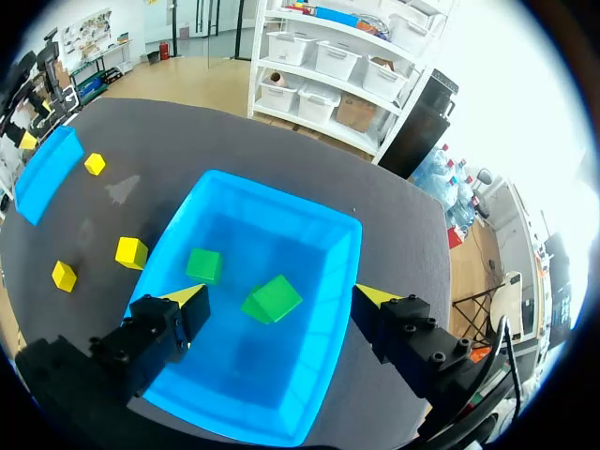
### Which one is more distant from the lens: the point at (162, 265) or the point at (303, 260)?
the point at (303, 260)

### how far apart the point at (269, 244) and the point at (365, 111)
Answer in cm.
142.6 centimetres

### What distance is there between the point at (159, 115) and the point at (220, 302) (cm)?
42.4 centimetres

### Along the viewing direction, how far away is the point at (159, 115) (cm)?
34.0 centimetres

